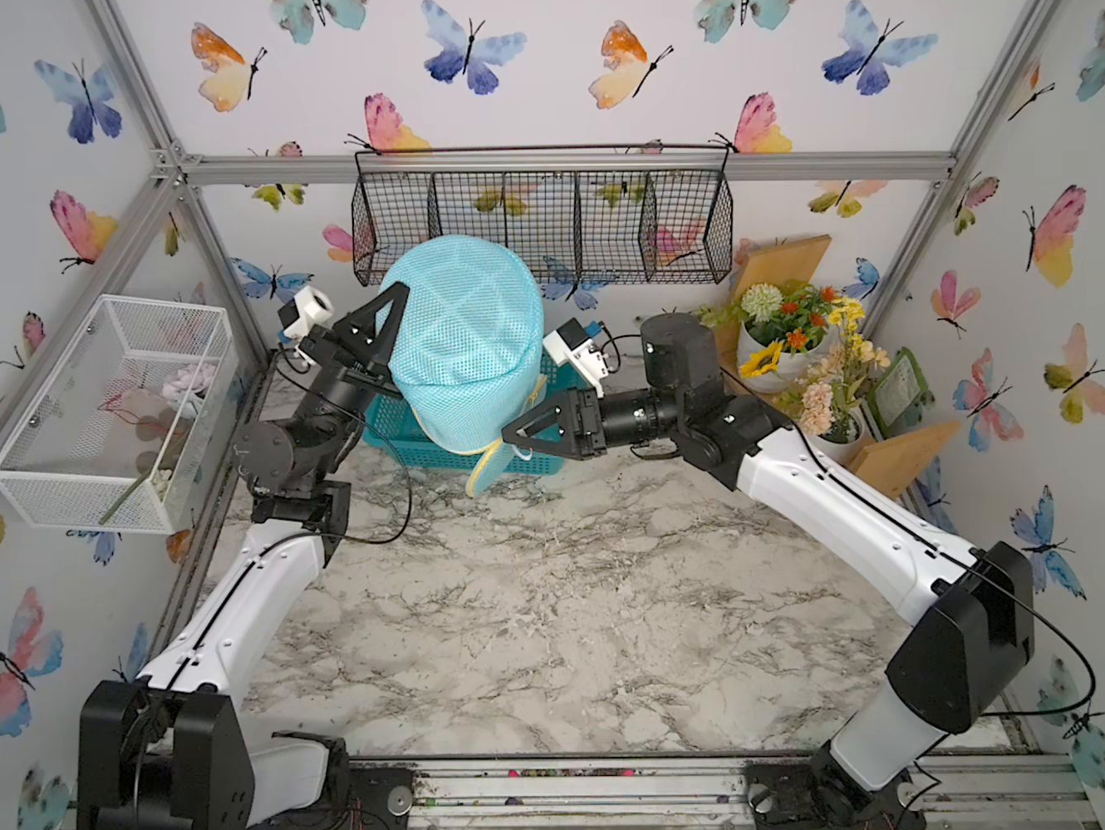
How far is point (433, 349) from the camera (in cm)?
58.4
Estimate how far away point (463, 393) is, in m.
0.57
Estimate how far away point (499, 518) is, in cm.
100.6
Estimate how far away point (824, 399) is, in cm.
87.1
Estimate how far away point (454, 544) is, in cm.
97.8
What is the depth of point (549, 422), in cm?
72.3
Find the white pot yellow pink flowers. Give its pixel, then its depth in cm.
(825, 396), 87.0 cm
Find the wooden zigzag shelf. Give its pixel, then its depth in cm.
(794, 263), 99.9 cm
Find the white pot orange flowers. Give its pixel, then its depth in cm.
(781, 328), 99.2 cm
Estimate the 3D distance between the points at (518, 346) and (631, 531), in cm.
50.6
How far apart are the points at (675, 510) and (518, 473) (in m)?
0.26
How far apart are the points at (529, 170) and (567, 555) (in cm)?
58.7
